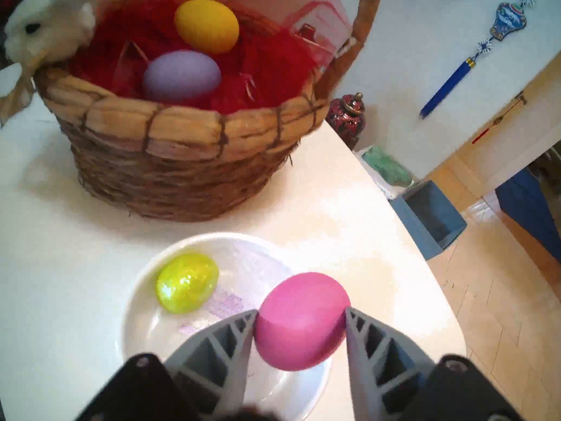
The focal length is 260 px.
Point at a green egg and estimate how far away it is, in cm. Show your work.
Pixel: (188, 282)
Edges: (160, 304), (213, 260)
Apparent span = √((213 - 160)² + (304 - 260)²) = 69 px
True span ≈ 4.4 cm
Distance from the camera = focal length × true span / apparent span = 260 × 4.4 / 69 = 16.6 cm
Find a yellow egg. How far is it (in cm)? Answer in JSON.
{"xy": [206, 25], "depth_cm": 17.0}
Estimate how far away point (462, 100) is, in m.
1.074
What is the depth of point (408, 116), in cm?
125.8
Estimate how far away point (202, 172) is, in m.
0.172
